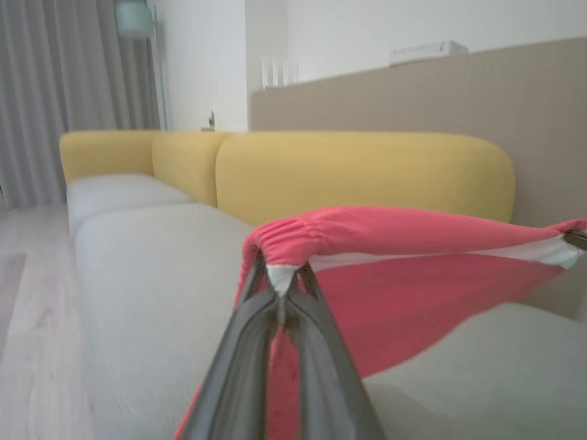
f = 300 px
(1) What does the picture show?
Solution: A gripper holds a piece of red and white fabric in front of a long couch with grey seats and yellow backrests.
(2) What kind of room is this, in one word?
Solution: Lounge
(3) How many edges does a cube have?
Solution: A cube has twelve edges.
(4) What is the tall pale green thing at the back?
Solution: It is a floor lamp.
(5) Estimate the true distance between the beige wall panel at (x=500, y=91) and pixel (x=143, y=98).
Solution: 3.2 m.
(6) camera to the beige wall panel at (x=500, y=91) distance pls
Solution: 0.8 m.
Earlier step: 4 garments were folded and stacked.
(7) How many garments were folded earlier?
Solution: 4 garments
